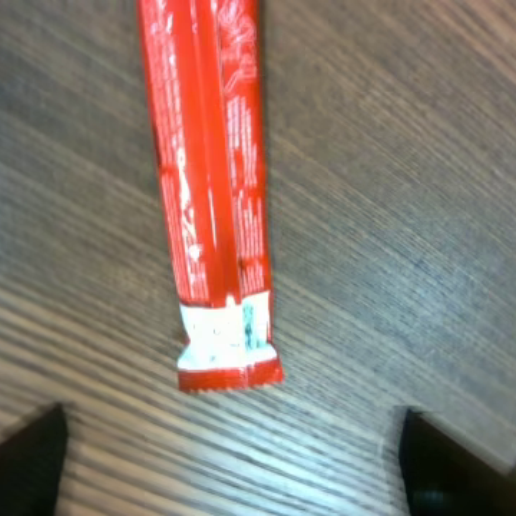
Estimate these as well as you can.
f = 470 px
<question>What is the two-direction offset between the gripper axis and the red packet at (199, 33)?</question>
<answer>Left by 8 mm and up by 74 mm.</answer>
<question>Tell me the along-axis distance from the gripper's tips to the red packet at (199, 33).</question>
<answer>49 mm.</answer>
